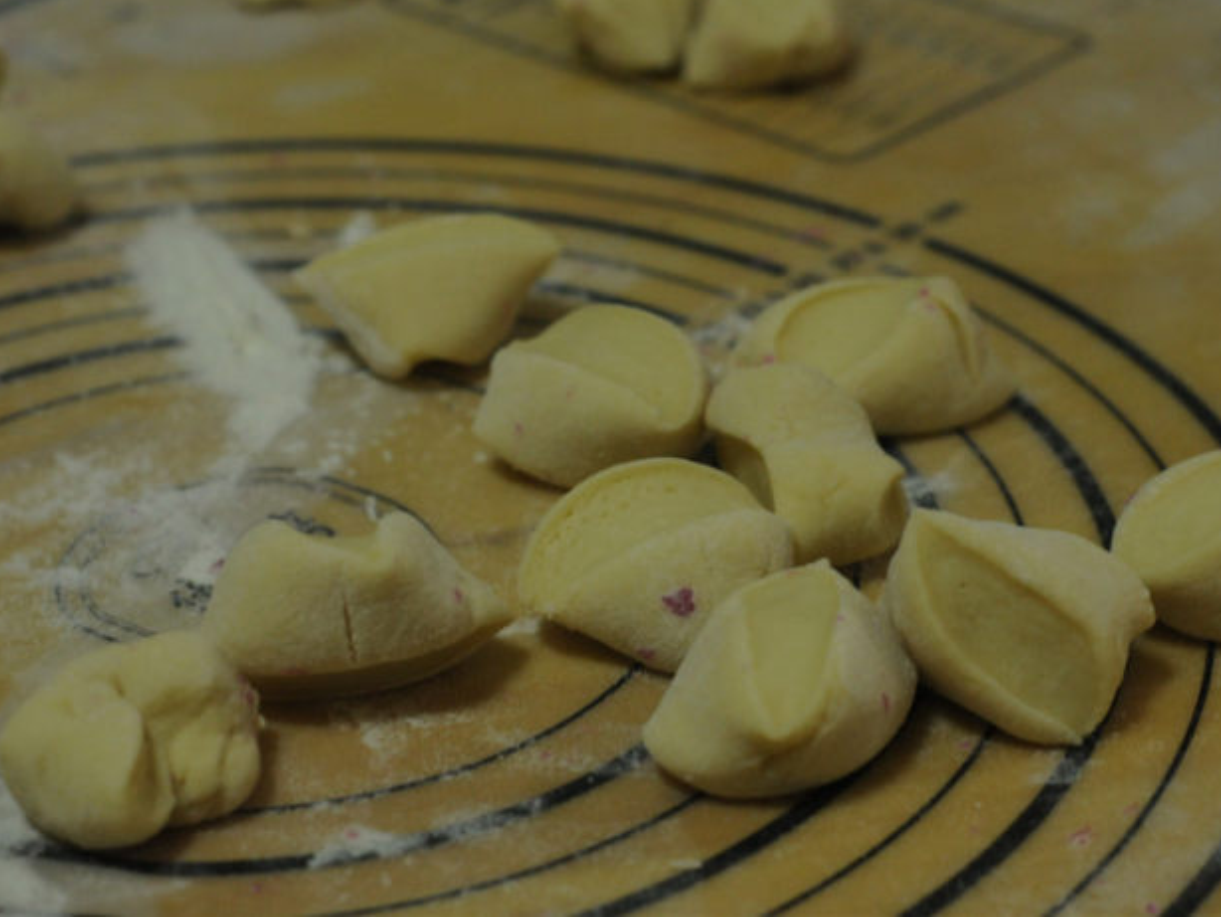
- What size is the small dough scrap at column 345, row 607 along its longest edge, in centimetres? Answer in JSON.
- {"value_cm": 4.0}
